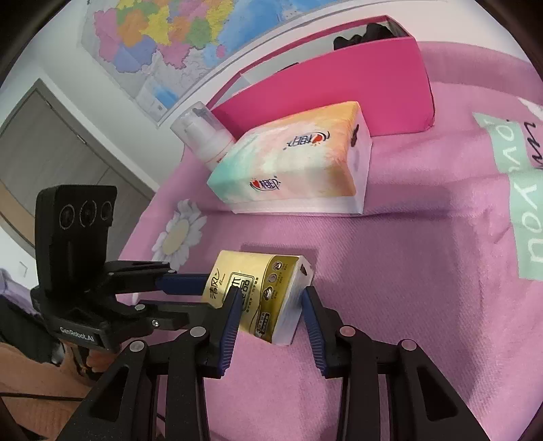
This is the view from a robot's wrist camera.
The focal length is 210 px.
Of pixel (429, 183) and pixel (432, 345), which sits deeper in the scene? -> Pixel (429, 183)
need distance pixel (372, 163) to pixel (404, 139)
Answer in inches. -> 1.8in
Distance between pixel (432, 345) and pixel (313, 317) please
Answer in inches. -> 2.7in
How far off is pixel (429, 183) from pixel (241, 118)? Answer in inches. -> 7.7in
